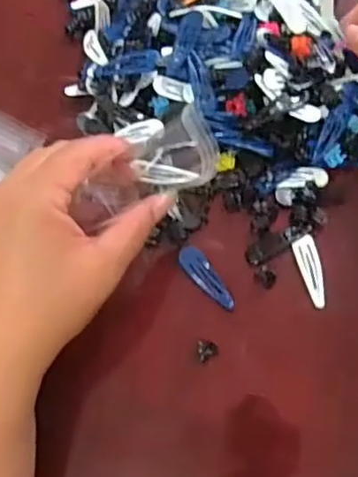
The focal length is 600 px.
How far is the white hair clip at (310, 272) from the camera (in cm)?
36.9
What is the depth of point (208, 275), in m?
0.366
